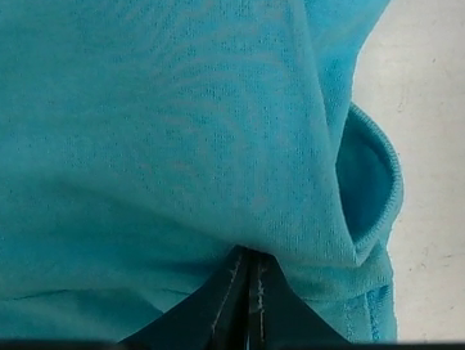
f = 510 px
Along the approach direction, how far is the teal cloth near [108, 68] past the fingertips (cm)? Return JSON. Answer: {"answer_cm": 2.2}
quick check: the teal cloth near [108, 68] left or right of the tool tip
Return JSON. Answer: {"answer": "left"}
